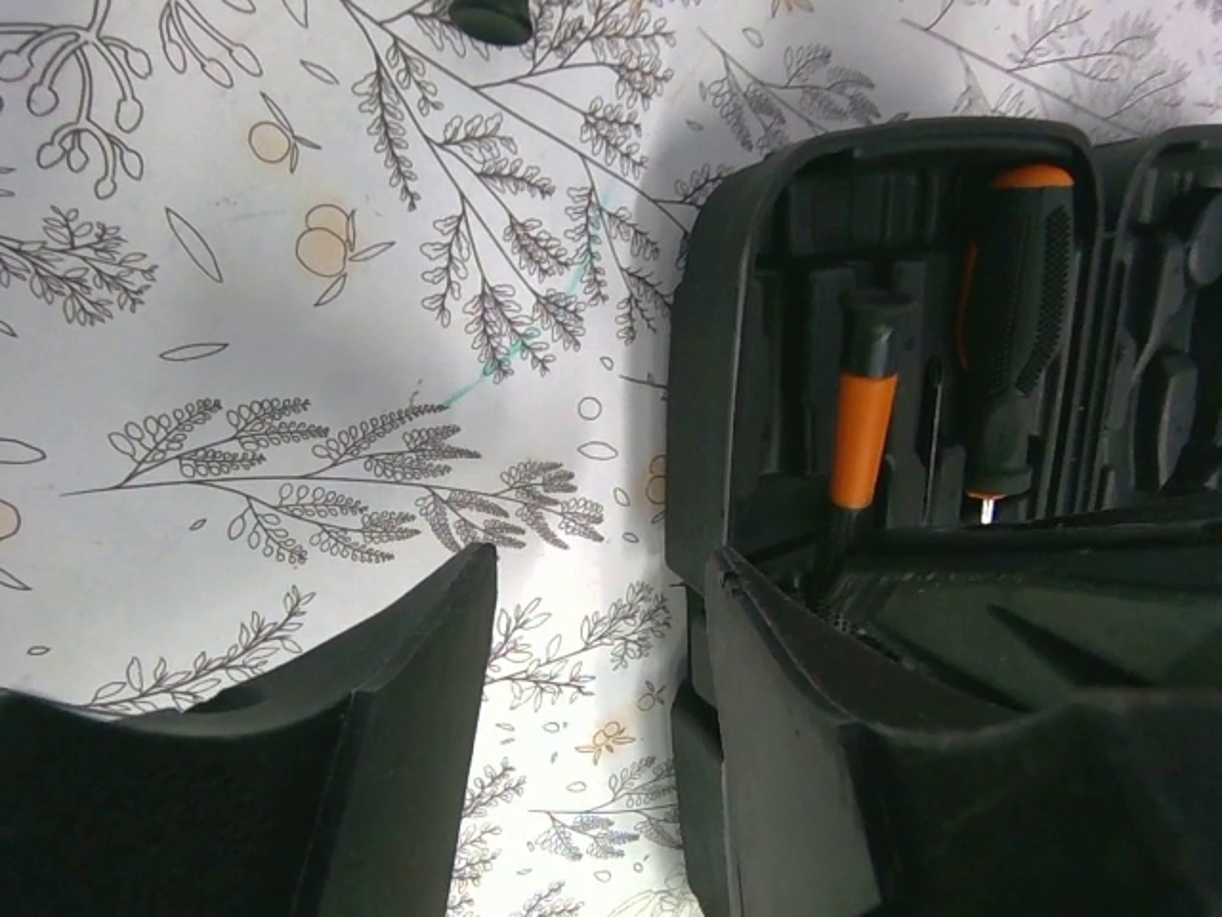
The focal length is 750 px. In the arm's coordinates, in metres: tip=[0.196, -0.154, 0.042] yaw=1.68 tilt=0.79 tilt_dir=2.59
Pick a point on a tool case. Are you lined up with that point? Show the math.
Tool case: pixel (871, 209)
Going straight down, the gripper lands at: (523, 511)
Error right in the picture ≈ 0.102 m
Error up in the picture ≈ 0.070 m
Picture right, in the arm's axes = (cos(yaw), sin(yaw)) = (cos(1.68), sin(1.68)) = (-0.109, 0.994)
Picture up, in the arm's axes = (-sin(yaw), cos(yaw)) = (-0.994, -0.109)
Move = error right · picture right + error up · picture up = 0.102 · (-0.109, 0.994) + 0.070 · (-0.994, -0.109) = (-0.081, 0.094) m
Goal = tip + move = (0.196, -0.154) + (-0.081, 0.094) = (0.115, -0.060) m
Length of the move = √((-0.081)² + 0.094²) = 0.124 m
Lined up (within 0.02 m)? 0.124 ≥ 0.02, so no
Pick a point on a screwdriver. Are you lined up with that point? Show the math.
Screwdriver: pixel (1020, 256)
Going straight down, the gripper lands at: (523, 511)
Error right in the picture ≈ 0.137 m
Error up in the picture ≈ 0.058 m
Picture right, in the arm's axes = (cos(yaw), sin(yaw)) = (cos(1.68), sin(1.68)) = (-0.109, 0.994)
Picture up, in the arm's axes = (-sin(yaw), cos(yaw)) = (-0.994, -0.109)
Move = error right · picture right + error up · picture up = 0.137 · (-0.109, 0.994) + 0.058 · (-0.994, -0.109) = (-0.073, 0.130) m
Goal = tip + move = (0.196, -0.154) + (-0.073, 0.130) = (0.123, -0.024) m
Length of the move = √((-0.073)² + 0.130²) = 0.149 m
Lined up (within 0.02 m)? 0.149 ≥ 0.02, so no
